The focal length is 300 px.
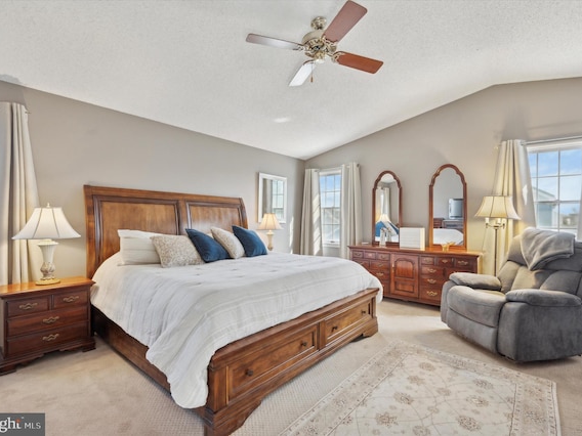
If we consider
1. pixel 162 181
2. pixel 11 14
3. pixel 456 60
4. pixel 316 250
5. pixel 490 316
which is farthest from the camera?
pixel 316 250

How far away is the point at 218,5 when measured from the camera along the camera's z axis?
2269 millimetres

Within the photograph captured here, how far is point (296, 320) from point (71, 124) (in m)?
3.10

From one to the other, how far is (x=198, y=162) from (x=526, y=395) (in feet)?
14.1

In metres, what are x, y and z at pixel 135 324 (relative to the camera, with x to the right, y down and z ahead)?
(-1.15, 0.80, 2.28)

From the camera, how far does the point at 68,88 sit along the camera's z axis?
304 cm

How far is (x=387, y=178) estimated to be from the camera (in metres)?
4.97

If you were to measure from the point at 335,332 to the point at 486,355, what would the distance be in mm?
1390

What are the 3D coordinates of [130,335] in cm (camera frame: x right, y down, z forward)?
(-126, 92, 240)

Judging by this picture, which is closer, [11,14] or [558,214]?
[11,14]

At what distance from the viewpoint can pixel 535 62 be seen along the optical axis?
323 cm

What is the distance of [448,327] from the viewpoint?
3241mm

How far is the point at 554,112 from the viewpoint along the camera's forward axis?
3582mm

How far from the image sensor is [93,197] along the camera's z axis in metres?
3.34

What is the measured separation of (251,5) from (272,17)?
0.21 m

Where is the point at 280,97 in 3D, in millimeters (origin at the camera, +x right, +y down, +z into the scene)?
(-126, -1482, 3679)

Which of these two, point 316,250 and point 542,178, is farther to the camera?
point 316,250

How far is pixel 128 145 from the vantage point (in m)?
3.66

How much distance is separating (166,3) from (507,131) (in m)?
4.19

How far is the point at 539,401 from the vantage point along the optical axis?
1.96 metres

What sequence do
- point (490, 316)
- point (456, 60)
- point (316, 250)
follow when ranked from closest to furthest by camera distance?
point (490, 316) < point (456, 60) < point (316, 250)

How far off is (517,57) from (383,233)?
9.11 ft
